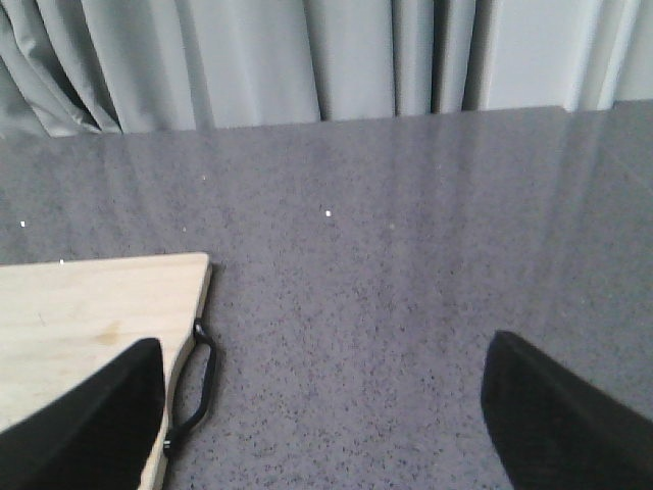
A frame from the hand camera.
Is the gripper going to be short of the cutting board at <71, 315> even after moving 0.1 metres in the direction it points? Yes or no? yes
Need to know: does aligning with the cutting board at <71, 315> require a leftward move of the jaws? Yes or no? yes
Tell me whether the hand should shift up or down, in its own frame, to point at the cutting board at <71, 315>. down
